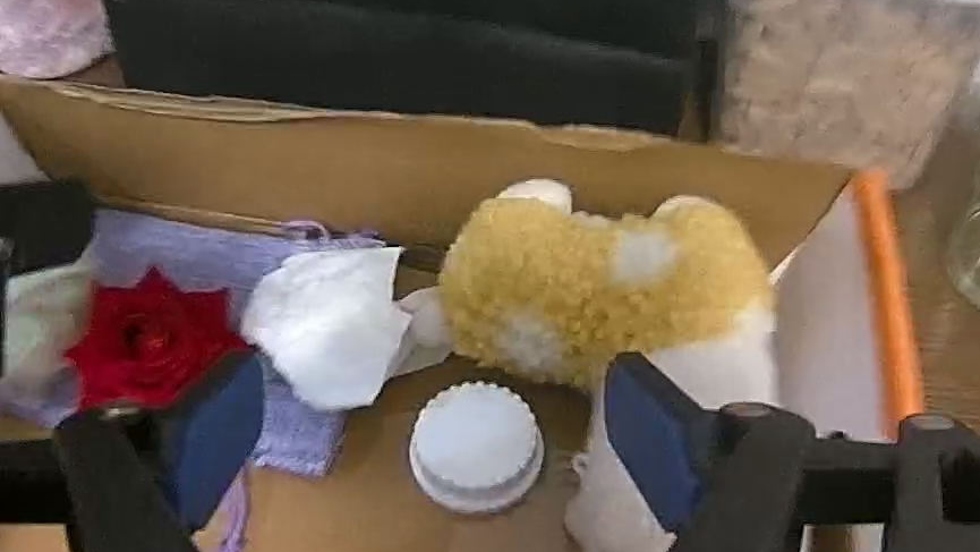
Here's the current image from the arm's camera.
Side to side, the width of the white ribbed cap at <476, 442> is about 0.039 metres.
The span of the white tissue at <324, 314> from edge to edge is 0.052 metres.
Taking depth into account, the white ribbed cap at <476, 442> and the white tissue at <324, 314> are 0.060 metres apart.
